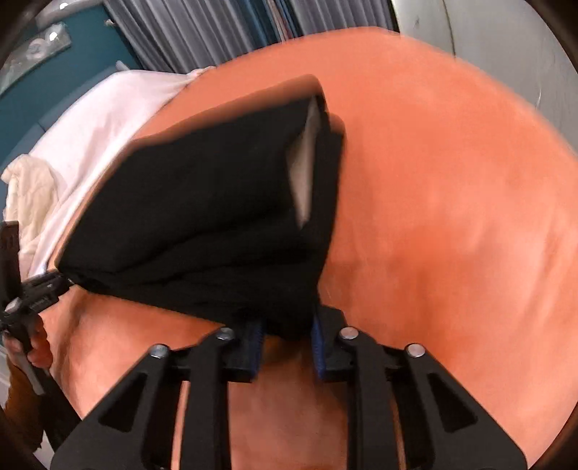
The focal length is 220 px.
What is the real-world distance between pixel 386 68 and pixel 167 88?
1.15 metres

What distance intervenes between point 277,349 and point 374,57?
1.755ft

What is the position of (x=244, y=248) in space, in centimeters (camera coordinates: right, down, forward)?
(-2.4, 0.7, 11.7)

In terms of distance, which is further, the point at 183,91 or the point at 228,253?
the point at 183,91

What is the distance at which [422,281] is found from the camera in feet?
0.31

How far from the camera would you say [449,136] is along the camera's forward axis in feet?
0.47

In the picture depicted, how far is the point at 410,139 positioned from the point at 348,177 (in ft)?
0.23

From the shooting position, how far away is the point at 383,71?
0.881 feet

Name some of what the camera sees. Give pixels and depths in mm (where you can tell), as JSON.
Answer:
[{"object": "pants", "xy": [202, 216]}, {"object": "orange cover", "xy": [451, 199], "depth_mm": 112}]

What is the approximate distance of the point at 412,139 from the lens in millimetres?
153

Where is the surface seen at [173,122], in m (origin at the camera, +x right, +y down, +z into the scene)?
(-0.304, -0.298, 0.480)

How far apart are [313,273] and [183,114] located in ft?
1.98

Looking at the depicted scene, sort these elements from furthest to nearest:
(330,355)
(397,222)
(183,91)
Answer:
(183,91) > (397,222) > (330,355)

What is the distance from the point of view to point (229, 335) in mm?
76

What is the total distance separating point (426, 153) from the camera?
14.0 cm

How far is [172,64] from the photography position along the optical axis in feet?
4.73

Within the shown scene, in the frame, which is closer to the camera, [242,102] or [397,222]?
[397,222]

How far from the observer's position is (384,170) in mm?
143
